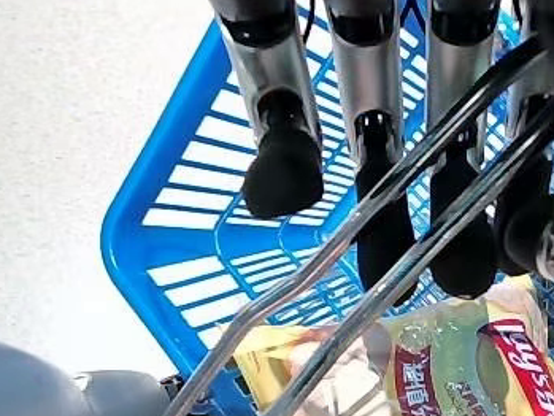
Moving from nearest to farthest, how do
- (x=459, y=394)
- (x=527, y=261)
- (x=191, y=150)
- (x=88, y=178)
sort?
(x=527, y=261)
(x=459, y=394)
(x=191, y=150)
(x=88, y=178)

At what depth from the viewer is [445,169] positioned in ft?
0.437

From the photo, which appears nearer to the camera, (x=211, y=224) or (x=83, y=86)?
(x=211, y=224)

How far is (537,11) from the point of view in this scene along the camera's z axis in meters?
0.060

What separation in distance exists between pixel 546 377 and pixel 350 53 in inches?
8.44

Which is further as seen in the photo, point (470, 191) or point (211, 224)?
point (211, 224)

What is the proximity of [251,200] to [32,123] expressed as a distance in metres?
0.742

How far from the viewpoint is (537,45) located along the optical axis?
0.100 m

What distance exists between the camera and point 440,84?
0.431 ft

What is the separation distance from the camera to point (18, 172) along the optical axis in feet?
2.521

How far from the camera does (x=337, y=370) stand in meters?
0.248

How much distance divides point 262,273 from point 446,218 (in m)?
0.305

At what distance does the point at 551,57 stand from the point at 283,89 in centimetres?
7.8

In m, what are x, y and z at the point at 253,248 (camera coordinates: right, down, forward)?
(-0.019, 0.034, 0.415)

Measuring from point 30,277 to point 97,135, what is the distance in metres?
0.206

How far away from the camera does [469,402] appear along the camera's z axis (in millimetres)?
224

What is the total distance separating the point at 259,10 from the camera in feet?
0.383

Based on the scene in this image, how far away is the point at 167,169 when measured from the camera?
12.96 inches

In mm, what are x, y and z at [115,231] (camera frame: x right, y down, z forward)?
(-103, 17, 351)

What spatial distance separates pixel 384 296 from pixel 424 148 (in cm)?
3.6

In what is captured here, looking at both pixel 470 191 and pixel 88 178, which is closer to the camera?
pixel 470 191

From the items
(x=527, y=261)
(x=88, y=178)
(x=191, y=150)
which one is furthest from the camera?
(x=88, y=178)

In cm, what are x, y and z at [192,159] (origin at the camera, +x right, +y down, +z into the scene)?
(-5.4, -3.1, 35.7)
